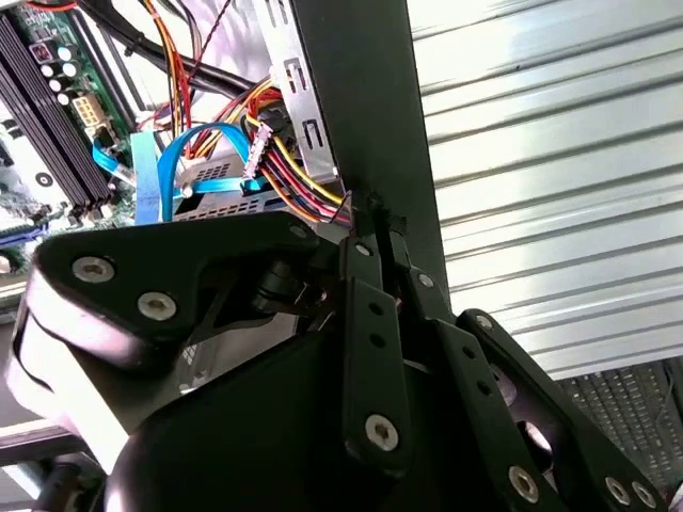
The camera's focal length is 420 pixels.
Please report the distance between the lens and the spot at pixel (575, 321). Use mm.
about 452 mm
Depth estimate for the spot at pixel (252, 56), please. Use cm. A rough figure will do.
about 29 cm
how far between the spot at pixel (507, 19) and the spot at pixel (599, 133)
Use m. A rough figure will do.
about 0.12 m
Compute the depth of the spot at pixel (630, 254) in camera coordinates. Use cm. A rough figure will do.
about 41 cm
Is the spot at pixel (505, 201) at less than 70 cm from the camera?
yes
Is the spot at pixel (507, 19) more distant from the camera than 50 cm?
no
